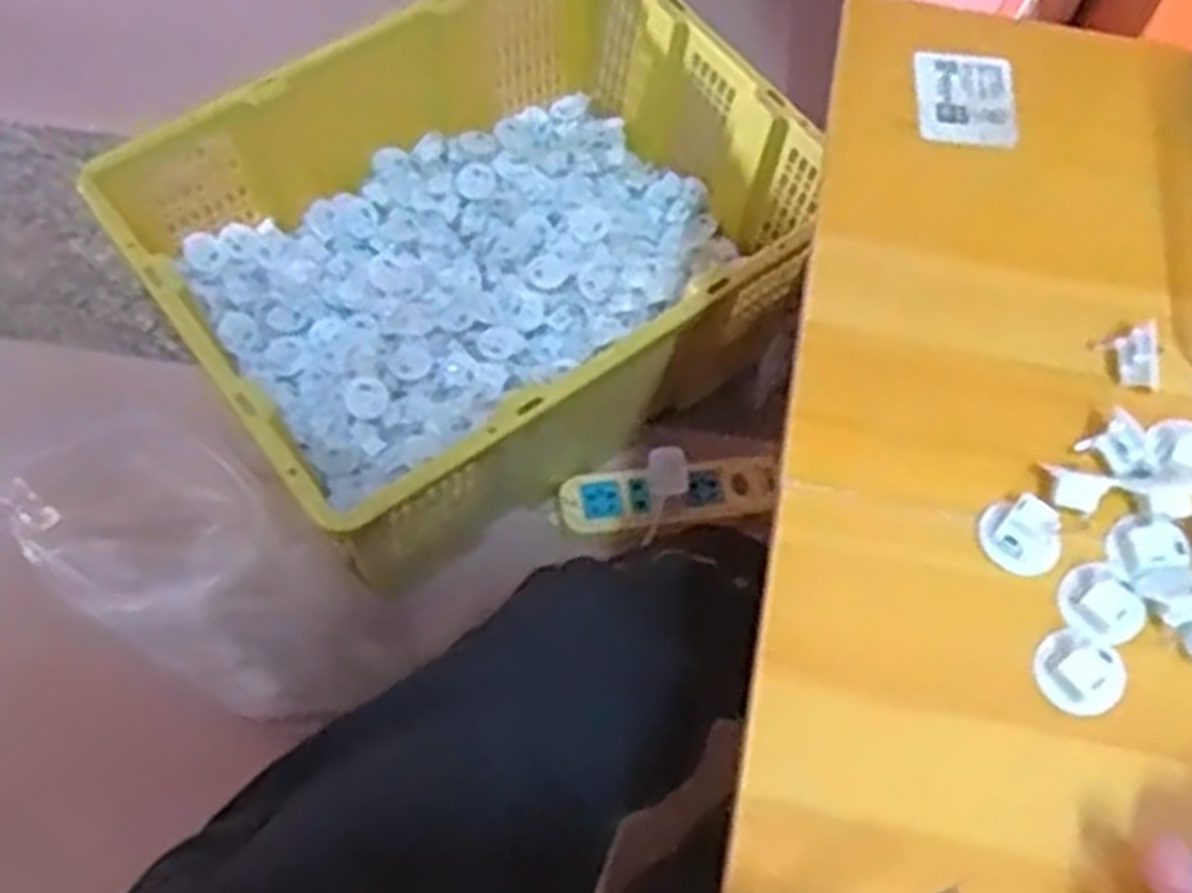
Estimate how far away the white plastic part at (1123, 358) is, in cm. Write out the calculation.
Edges: (1147, 319), (1147, 390)
True span: about 3.1 cm
Apparent span = 390 - 319 = 71 px
Focal length: about 1210 px
Depth = focal length * true span / apparent span = 1210 * 3.1 / 71 = 52.8 cm
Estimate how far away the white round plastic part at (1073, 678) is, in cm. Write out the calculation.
Edges: (1031, 672), (1127, 672)
True span: about 3.7 cm
Apparent span = 1127 - 1031 = 96 px
Depth = focal length * true span / apparent span = 1210 * 3.7 / 96 = 46.6 cm
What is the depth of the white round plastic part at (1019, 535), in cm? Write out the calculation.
Edges: (976, 533), (1061, 533)
True span: about 3.4 cm
Apparent span = 1061 - 976 = 85 px
Depth = focal length * true span / apparent span = 1210 * 3.4 / 85 = 48.4 cm
